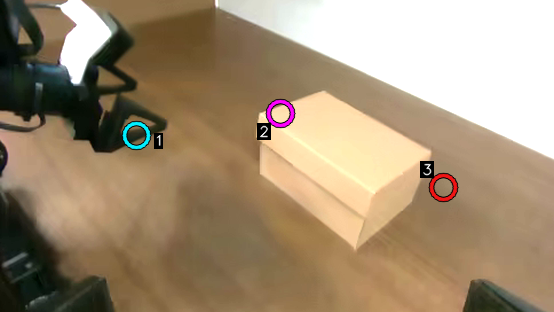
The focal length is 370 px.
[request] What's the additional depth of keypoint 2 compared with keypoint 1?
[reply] 8.2 centimetres
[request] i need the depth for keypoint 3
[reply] 58.4 centimetres
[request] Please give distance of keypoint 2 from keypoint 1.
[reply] 19.2 centimetres
